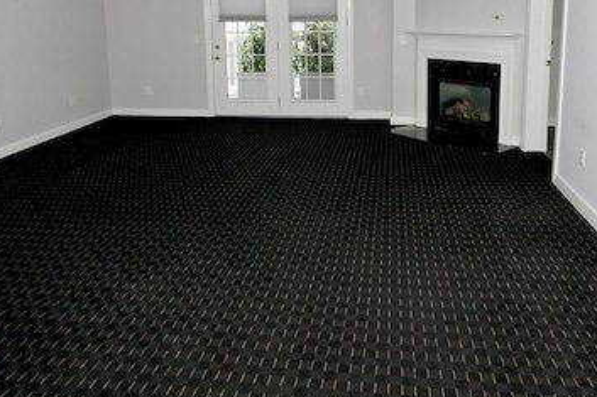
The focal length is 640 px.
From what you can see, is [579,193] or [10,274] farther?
[579,193]

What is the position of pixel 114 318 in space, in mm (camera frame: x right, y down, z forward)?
(-912, 589, 3308)

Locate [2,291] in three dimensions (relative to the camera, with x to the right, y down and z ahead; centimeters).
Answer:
(-161, 50, 365)

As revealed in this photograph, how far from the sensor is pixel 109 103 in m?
9.20

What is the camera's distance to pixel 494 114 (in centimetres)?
674

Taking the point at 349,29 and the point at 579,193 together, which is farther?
the point at 349,29

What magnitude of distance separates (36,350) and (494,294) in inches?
89.1

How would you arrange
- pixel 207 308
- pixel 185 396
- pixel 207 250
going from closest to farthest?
pixel 185 396 < pixel 207 308 < pixel 207 250

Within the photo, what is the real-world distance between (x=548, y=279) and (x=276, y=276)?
60.2 inches

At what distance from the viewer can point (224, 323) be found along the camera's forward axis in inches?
127

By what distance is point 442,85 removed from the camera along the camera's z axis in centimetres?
733

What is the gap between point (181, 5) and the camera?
8.74m

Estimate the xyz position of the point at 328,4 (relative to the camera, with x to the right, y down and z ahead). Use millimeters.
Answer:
(413, -2630, 8469)

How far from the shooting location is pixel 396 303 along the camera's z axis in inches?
133

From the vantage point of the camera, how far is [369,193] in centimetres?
526

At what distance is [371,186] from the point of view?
5461mm

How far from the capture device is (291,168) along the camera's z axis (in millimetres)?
6196

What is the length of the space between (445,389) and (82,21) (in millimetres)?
7259

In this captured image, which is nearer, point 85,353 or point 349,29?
point 85,353

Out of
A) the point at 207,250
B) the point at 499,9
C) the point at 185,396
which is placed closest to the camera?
the point at 185,396

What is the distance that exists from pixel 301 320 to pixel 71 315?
116 cm

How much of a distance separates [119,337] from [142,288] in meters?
0.53

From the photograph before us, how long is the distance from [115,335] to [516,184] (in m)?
3.62
